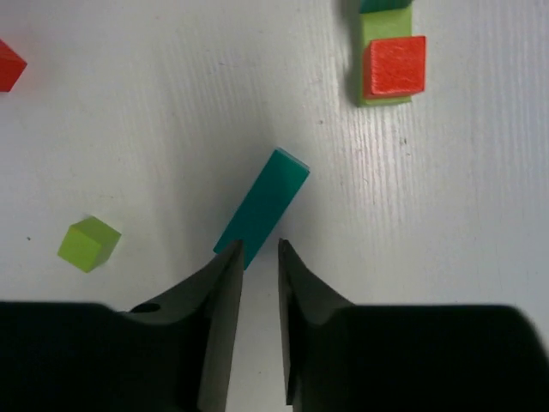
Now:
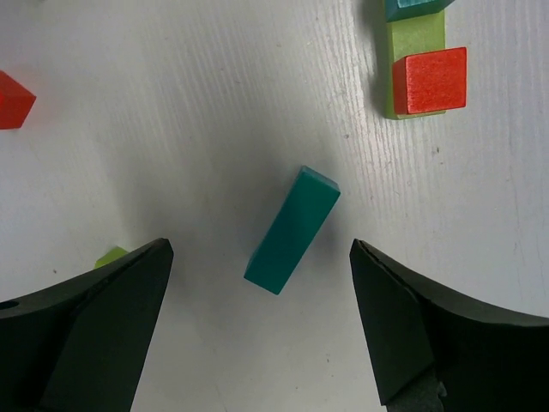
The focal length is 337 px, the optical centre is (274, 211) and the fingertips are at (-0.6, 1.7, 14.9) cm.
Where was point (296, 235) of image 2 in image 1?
[264, 213]
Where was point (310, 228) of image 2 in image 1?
[279, 206]
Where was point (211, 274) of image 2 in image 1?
[183, 248]
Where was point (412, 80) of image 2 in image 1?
[376, 63]
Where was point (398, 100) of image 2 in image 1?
[365, 85]
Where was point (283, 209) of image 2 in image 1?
[254, 187]
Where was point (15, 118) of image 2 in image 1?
[3, 82]
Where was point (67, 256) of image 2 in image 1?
[42, 222]
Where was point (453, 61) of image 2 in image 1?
[413, 48]
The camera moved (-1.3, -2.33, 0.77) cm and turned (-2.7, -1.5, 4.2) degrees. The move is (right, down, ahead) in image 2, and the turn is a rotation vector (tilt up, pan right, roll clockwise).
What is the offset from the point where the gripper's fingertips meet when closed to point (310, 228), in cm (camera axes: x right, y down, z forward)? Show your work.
Match in image 1: (279, 206)
Lens distortion: small
With the camera's turn undone = (279, 206) rotated by (2.7, 1.5, -4.2) degrees = (287, 189)
Shift in y = 189 - 228 = -39 px
Pixels from centre = 189 - 211 = -22 px
Depth = (focal length * move down - pixels from centre * move ahead) / shift = (337 * (-2.33) - (-22) * 0.77) / (-39) = (-785.21 - (-16.94)) / (-39) = -768.27 / (-39) = 19.7 cm
Right of the camera = (x - centre x) * depth / focal length = (310 - 274) * 19.7 / 337 = 2.1 cm
Down from the camera = (y - centre y) * depth / focal length = (228 - 211) * 19.7 / 337 = 1.0 cm
From the fingertips = (right, down, depth) - fingertips = (2.1, 1.0, 19.7) - (-0.6, 1.7, 14.9) = (2.7, -0.7, 4.8) cm
Between the fingers? no
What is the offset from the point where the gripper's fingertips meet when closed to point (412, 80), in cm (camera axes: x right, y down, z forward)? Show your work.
Match in image 1: (376, 63)
Lens distortion: small
With the camera's turn undone = (376, 63) rotated by (2.7, 1.5, -4.2) degrees = (376, 35)
Shift in y = 35 - 80 = -45 px
Pixels from centre = 35 - 211 = -176 px
Depth = (focal length * move down - pixels from centre * move ahead) / shift = (337 * (-2.33) - (-176) * 0.77) / (-45) = (-785.21 - (-135.52)) / (-45) = -649.69 / (-45) = 14.4 cm
Right of the camera = (x - centre x) * depth / focal length = (412 - 274) * 14.4 / 337 = 5.9 cm
Down from the camera = (y - centre y) * depth / focal length = (80 - 211) * 14.4 / 337 = -5.6 cm
From the fingertips = (right, down, depth) - fingertips = (5.9, -5.6, 14.4) - (-0.6, 1.7, 14.9) = (6.5, -7.3, -0.5) cm
Between the fingers? no
